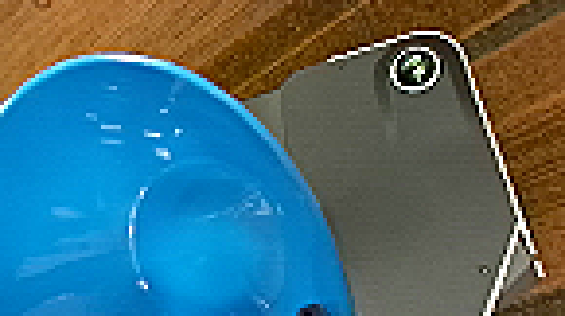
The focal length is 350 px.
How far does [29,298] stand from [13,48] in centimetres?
121.9

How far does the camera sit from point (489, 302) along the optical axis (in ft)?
1.139

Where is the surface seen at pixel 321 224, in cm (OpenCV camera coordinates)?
(1.3, 2.1, 11.3)

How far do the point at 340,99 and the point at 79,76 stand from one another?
1.179ft

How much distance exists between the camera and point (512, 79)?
62.9 cm

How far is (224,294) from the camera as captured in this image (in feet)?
0.565

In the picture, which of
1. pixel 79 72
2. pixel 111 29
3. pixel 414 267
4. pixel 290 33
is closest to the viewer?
pixel 79 72

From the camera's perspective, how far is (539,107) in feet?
2.002

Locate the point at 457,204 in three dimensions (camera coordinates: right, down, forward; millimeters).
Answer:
(187, 50, 380)

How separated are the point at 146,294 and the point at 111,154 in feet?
0.248

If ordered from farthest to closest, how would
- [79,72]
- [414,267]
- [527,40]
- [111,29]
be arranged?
[111,29], [527,40], [414,267], [79,72]

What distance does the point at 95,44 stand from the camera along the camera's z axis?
1.012 m

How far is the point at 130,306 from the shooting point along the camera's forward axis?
175 millimetres

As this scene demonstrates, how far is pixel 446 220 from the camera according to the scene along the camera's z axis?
38.1 centimetres

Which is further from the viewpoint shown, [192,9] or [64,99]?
[192,9]

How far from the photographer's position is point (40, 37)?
103.5 centimetres

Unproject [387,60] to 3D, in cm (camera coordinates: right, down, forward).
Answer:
(13.0, -12.0, 44.2)

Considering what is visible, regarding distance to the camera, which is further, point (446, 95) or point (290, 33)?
point (290, 33)

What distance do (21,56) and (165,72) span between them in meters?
1.243

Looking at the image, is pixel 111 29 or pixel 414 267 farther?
pixel 111 29

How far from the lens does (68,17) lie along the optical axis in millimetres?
1010

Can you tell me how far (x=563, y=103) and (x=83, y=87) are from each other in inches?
28.09

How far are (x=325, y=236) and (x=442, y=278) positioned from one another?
0.316m
